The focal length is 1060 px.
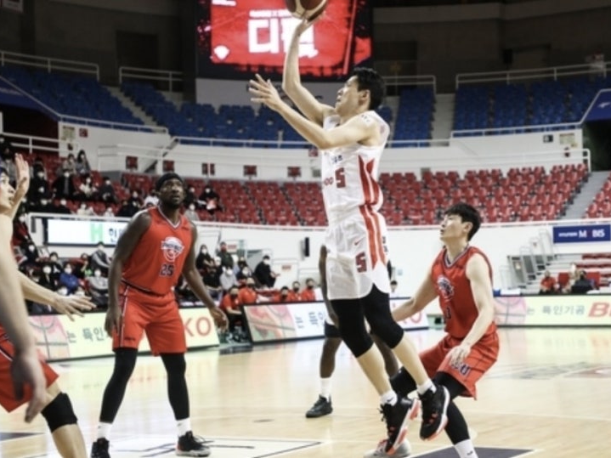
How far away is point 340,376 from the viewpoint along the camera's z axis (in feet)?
47.0

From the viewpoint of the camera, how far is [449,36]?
41.5 metres

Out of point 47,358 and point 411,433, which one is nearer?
point 411,433

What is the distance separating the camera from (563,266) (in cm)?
3121

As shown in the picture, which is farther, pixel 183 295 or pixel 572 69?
pixel 572 69

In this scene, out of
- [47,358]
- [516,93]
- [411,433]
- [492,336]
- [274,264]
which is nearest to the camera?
[492,336]

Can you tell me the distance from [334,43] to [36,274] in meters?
19.1

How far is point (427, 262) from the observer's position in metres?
32.4

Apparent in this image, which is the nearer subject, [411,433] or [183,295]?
[411,433]

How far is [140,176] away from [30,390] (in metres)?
28.5

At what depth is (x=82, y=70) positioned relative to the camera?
1410 inches

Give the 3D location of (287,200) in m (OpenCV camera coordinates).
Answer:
(-0.57, -0.90, 34.00)

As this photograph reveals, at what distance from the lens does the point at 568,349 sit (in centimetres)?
1838

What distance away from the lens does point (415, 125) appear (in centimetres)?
3828

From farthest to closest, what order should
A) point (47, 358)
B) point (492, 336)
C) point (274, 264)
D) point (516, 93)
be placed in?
1. point (516, 93)
2. point (274, 264)
3. point (47, 358)
4. point (492, 336)

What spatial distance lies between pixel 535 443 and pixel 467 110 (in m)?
31.6

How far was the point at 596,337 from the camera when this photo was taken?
70.6ft

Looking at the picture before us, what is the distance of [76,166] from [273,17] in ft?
36.2

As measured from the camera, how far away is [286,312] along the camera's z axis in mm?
23359

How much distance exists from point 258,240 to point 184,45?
433 inches

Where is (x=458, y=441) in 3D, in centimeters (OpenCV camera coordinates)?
(89, 124, 620)

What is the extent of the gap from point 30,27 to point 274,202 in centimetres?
1011

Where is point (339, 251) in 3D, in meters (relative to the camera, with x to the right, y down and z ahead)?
(0.23, 0.15, 7.05)
